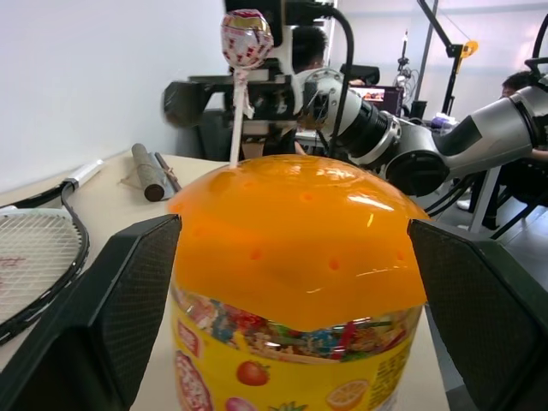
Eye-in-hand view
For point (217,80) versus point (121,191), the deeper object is point (121,191).
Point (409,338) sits 5.5 in from the camera.
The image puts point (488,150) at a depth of 13.7 in.
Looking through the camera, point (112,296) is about 2.4 in away.
